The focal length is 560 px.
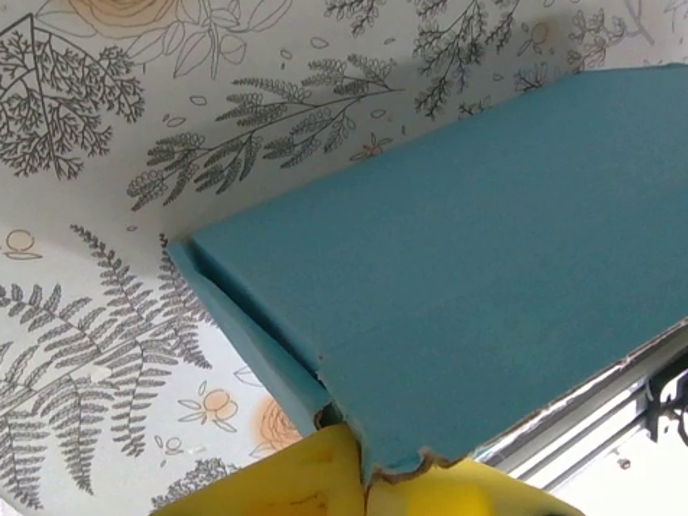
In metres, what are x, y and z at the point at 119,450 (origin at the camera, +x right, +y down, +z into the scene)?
(-0.089, 0.076, 0.224)

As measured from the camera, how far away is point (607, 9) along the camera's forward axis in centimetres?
25.7

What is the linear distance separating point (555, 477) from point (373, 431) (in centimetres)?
37.3

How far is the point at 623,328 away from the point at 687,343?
39.9 centimetres

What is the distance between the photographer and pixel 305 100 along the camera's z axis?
205 millimetres

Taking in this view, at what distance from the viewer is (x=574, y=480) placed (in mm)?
416

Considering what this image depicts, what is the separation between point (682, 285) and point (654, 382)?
0.373 meters

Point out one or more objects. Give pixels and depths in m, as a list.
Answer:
- box (509, 233): 0.130 m

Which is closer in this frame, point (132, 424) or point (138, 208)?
point (138, 208)

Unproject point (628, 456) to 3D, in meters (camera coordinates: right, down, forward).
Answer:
(0.226, 0.158, 0.444)

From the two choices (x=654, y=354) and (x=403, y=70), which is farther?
(x=654, y=354)

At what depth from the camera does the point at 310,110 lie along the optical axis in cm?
20.8

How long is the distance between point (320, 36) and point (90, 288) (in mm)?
119

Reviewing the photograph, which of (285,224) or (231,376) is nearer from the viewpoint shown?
(285,224)

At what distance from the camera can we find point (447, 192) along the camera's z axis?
16.3cm

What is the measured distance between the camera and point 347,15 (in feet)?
0.658

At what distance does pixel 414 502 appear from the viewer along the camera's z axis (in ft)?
0.236

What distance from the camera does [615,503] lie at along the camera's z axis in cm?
46.5
